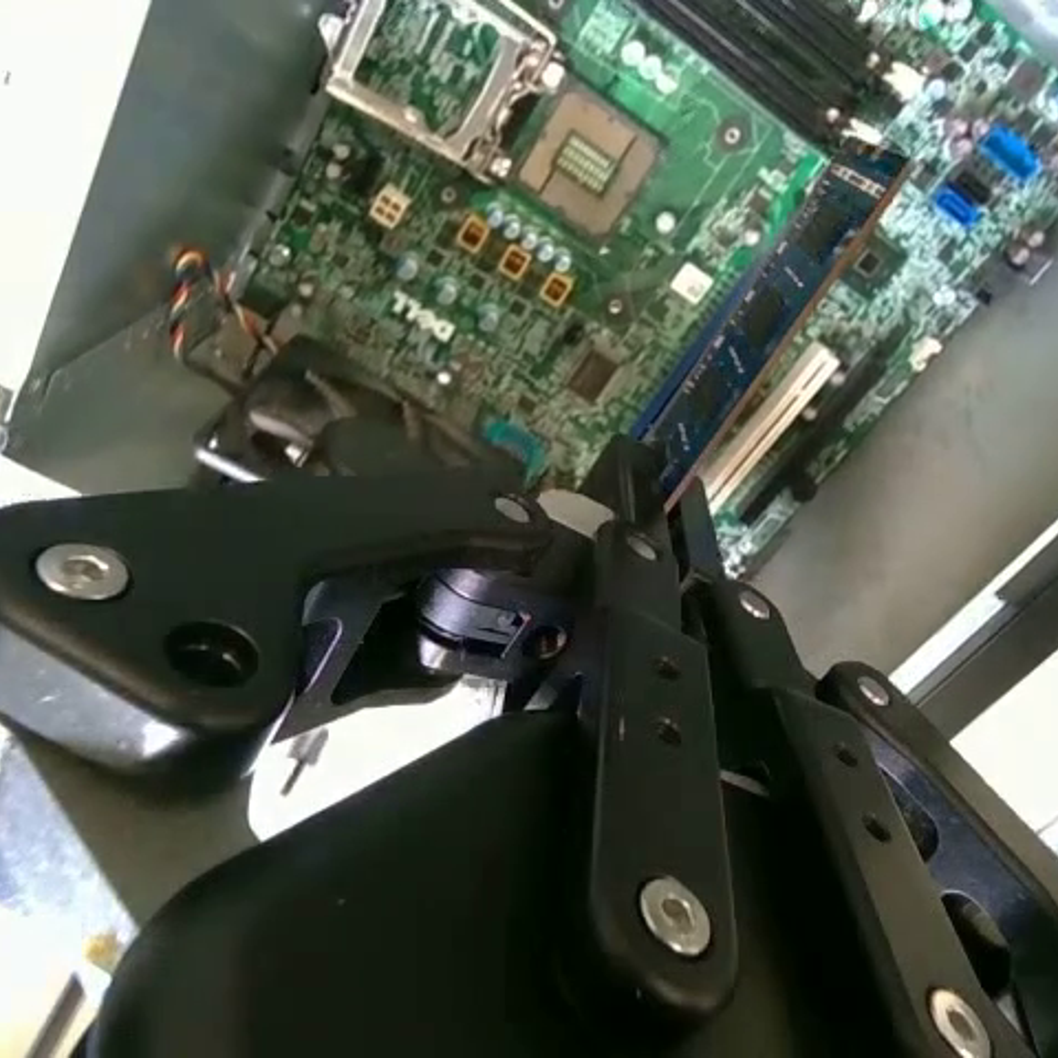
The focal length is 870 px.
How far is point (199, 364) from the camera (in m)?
0.289
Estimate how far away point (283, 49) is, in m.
0.257
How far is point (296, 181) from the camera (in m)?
0.320
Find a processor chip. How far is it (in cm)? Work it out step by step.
Pixel: (589, 164)
Opposite edges: (558, 210), (618, 112)
Size in the image = sqrt((618 - 558)^2 + (210 - 112)^2) = 115 px
Actual size ≈ 4.0 cm
Depth = focal length * actual size / size in the image = 870 * 4.0 / 115 = 30.3 cm
